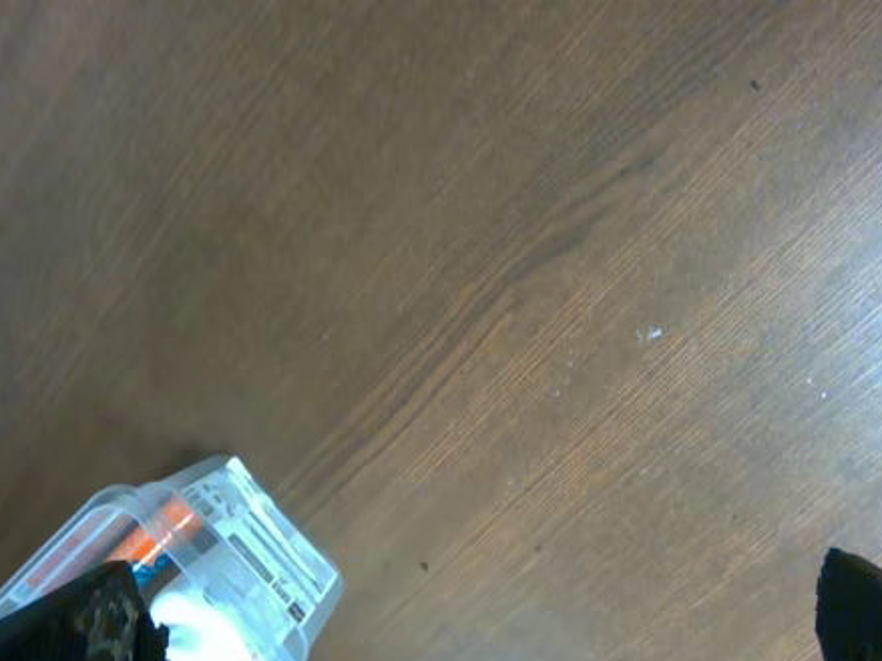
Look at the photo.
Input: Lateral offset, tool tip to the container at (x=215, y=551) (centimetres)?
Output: Left 12.0 centimetres.
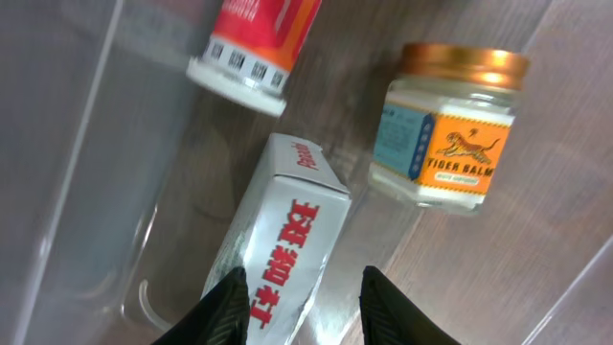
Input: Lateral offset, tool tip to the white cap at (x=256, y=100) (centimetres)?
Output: Left 1.5 centimetres.
